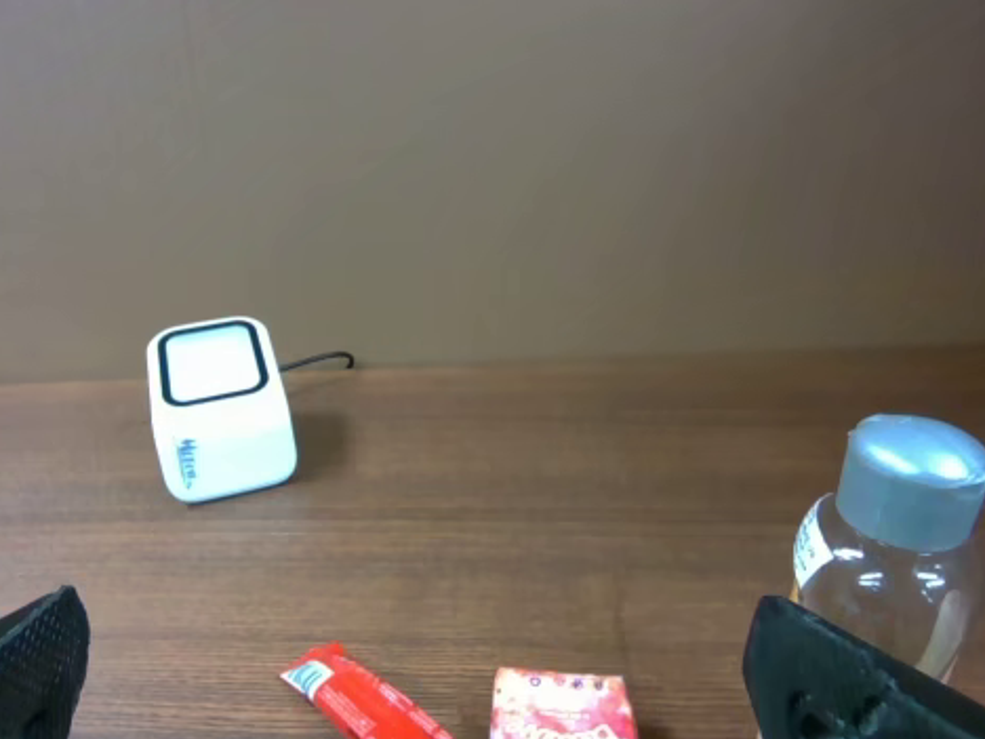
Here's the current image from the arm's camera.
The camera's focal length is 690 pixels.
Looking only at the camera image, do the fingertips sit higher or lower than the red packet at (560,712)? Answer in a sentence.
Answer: In the camera image, the fingertips appear higher than the red packet at (560,712).
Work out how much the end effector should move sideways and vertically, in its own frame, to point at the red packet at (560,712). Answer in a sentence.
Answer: Aligning the claw with the red packet at (560,712) in the tool frame takes 2.2 in right and 6.3 in down.
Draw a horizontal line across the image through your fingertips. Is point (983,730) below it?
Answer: Yes.
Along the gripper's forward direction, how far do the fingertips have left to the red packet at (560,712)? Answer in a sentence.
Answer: For the fingertips to be even with the red packet at (560,712), the arm must advance 4.6 in.
